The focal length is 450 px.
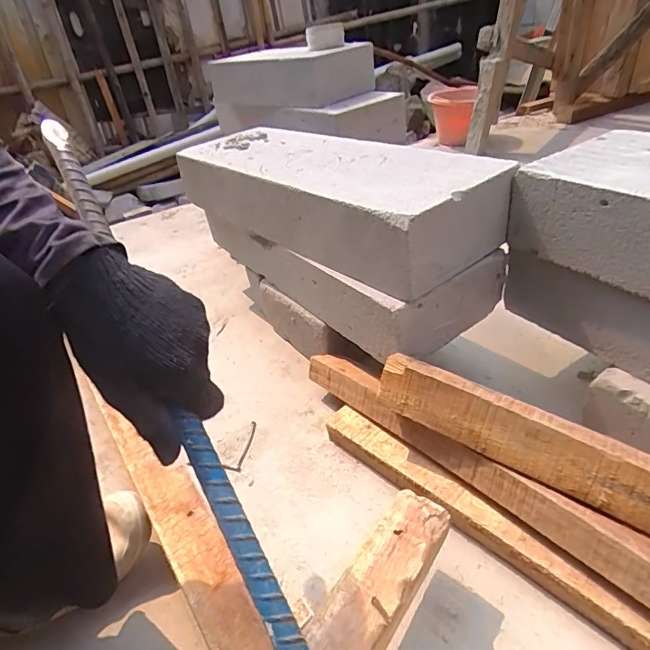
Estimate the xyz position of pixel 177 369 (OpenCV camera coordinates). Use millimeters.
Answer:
(-97, 29, 298)

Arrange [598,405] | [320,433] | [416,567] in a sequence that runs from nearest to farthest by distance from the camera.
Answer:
1. [416,567]
2. [598,405]
3. [320,433]

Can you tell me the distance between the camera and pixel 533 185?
0.532 meters

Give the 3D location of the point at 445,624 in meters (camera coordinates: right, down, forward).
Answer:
(0.114, 0.281, 0.424)

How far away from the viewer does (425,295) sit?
0.524 meters

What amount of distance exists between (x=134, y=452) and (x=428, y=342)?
382 mm

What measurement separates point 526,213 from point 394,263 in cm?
19.3

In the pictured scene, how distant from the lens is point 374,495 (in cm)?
54.3

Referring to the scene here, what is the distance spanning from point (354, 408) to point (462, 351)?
24.7cm

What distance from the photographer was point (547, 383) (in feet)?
2.241

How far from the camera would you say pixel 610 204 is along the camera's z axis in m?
0.462

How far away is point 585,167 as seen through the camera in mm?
513

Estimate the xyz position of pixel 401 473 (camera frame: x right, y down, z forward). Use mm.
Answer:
(89, 173, 527)

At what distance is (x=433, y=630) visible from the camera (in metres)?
0.422

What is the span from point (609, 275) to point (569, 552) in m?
0.286

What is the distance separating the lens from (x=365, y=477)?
0.570 m

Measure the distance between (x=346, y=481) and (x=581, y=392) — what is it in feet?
1.210

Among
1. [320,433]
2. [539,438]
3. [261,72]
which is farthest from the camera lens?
[261,72]

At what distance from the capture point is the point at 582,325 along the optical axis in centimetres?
54.2

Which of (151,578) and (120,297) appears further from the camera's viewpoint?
(151,578)

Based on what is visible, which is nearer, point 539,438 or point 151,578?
point 539,438

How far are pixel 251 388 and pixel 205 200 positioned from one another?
38.8 cm

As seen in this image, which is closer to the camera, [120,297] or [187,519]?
[120,297]
